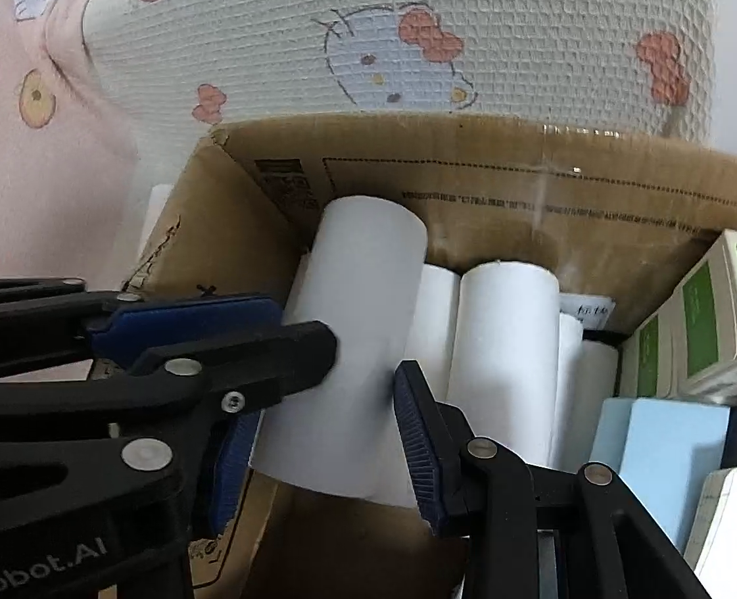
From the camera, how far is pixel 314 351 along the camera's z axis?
110 millimetres

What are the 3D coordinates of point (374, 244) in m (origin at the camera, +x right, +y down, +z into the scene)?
(0.002, -0.018, 0.130)

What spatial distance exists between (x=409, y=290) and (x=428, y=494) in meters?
0.069

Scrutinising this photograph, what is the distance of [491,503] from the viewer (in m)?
0.068

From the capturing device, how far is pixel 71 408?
0.059 m

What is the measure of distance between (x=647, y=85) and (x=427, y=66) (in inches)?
6.03

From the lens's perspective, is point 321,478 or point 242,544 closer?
point 321,478

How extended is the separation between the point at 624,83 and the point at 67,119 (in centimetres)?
56.2

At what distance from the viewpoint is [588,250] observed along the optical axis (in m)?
0.134

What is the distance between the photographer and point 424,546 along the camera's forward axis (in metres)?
0.202

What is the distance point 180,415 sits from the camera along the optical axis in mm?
72

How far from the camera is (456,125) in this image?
0.349 feet

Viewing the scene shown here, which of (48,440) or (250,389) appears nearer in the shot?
(48,440)

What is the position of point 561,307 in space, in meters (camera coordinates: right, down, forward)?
(0.089, 0.005, 0.171)

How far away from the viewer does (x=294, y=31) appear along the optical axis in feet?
0.788

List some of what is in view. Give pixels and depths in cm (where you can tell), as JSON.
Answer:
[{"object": "open cardboard box", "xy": [521, 144], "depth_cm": 10.5}, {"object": "tall white paper roll", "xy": [363, 295], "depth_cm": 12.5}, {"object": "pale blue box", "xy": [672, 446]}]

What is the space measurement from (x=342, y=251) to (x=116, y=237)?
1.101ft
